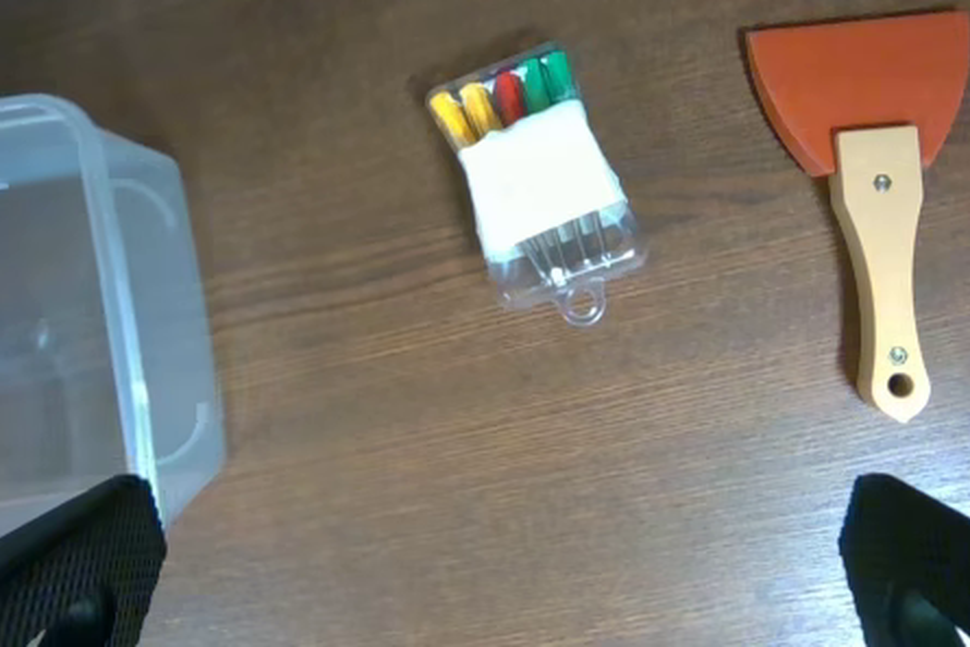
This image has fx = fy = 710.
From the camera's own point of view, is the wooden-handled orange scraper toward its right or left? right
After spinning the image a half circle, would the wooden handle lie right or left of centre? left
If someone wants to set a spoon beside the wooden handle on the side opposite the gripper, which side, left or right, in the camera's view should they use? right
